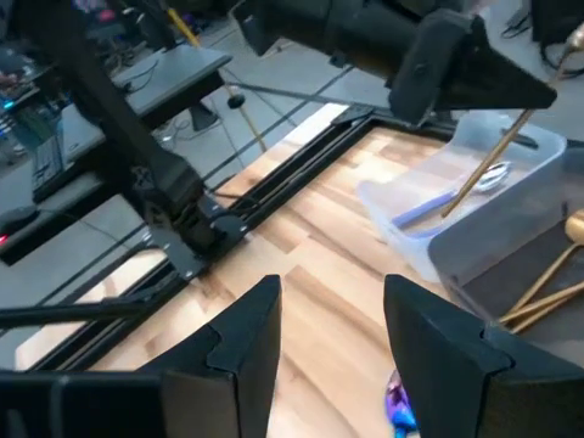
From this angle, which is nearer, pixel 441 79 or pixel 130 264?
pixel 441 79

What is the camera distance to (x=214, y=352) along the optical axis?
0.064 metres

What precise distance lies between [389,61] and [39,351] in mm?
691

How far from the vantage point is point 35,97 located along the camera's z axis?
11.365 feet

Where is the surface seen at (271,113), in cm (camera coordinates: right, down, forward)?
(-15.4, -81.7, 308.0)

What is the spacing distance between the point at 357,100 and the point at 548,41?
111.9 cm

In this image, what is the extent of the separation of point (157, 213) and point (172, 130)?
3336 millimetres

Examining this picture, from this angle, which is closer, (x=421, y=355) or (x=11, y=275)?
(x=421, y=355)

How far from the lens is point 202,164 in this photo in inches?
115.38

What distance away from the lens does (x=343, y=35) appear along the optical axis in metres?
0.258

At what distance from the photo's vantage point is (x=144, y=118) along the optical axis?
0.911 metres

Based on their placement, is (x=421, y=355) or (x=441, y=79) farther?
(x=441, y=79)

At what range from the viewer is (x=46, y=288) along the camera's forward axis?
8.581ft

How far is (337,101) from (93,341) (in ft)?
8.199

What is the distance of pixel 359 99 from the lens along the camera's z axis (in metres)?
2.682

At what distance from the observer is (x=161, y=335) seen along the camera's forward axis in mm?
559

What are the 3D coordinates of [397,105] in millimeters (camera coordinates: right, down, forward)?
(56, -60, 207)
